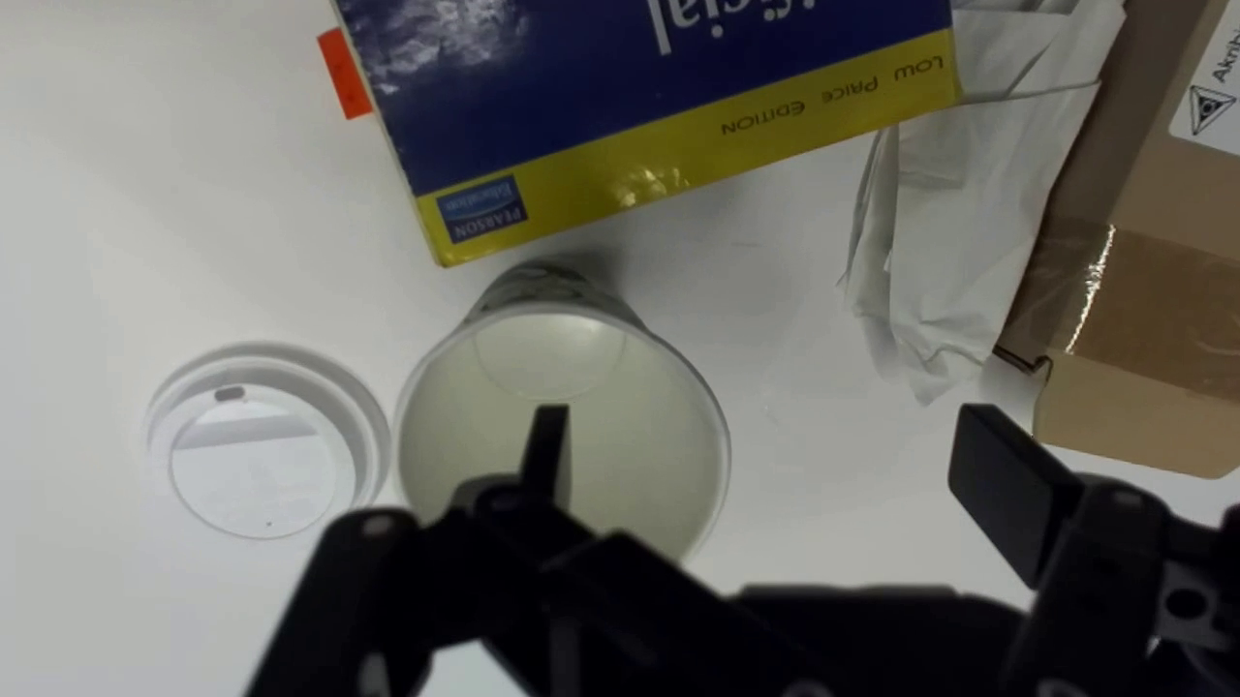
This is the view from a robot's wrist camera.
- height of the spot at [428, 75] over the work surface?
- 4.2 cm
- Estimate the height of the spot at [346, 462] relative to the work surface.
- 1.7 cm
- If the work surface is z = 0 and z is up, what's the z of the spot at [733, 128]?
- 4.5 cm
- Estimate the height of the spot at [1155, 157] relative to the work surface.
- 4.1 cm
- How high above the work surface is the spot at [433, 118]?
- 4.2 cm
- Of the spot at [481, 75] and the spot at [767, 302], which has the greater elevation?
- the spot at [481, 75]
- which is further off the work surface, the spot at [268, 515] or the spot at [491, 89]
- the spot at [491, 89]
